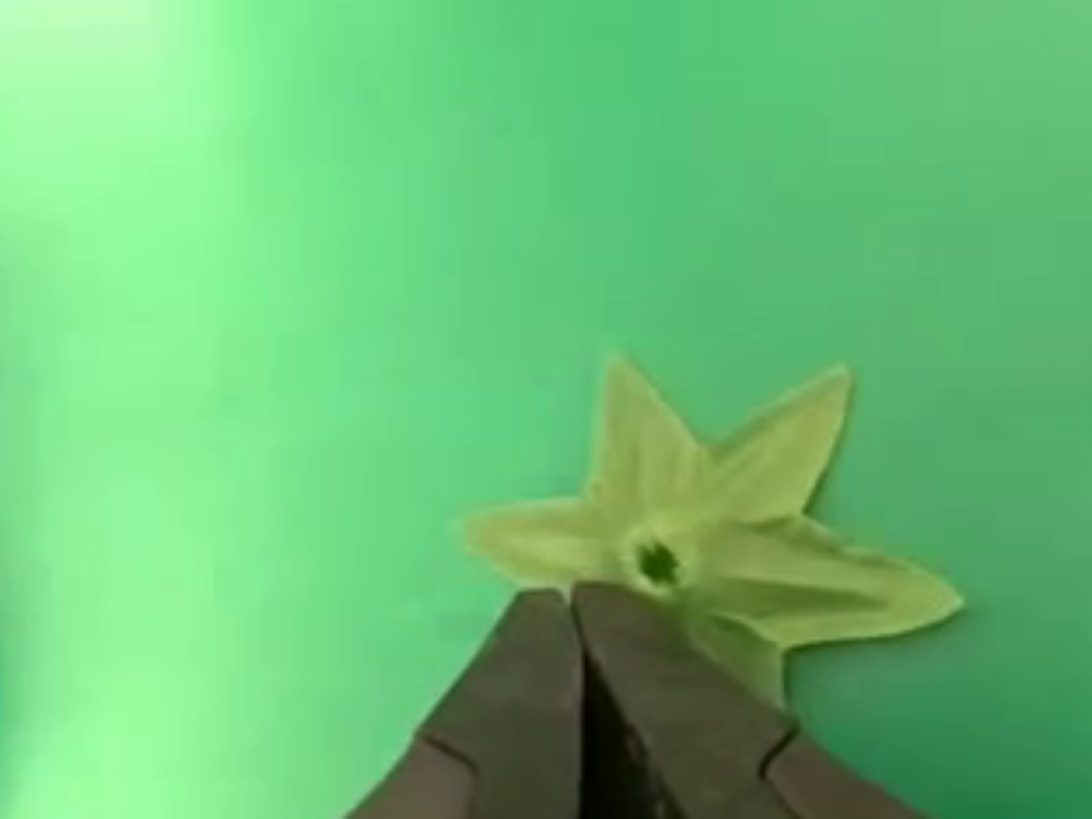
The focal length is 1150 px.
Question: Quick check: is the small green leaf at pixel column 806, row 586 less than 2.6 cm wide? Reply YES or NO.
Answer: YES.

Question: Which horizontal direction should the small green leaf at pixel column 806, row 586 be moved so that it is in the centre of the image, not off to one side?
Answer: left

